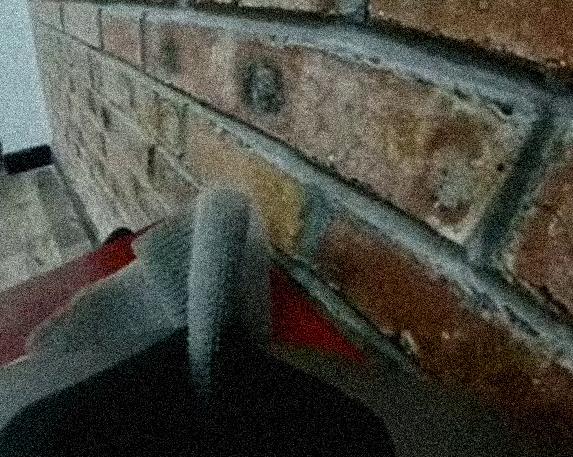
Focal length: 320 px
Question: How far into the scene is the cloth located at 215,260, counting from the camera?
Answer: 0.103 metres

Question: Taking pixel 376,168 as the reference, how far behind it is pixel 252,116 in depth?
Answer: 0.036 metres

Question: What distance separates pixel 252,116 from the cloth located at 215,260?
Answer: 0.086 metres

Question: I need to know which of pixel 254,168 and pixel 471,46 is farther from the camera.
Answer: pixel 254,168

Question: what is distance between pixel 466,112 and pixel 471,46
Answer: 0.019 metres

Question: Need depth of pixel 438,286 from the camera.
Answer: 0.121 metres

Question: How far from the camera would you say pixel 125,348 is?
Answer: 0.082 metres

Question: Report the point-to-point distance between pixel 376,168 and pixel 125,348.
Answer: 0.103 metres

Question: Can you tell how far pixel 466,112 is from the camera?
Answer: 0.090 metres

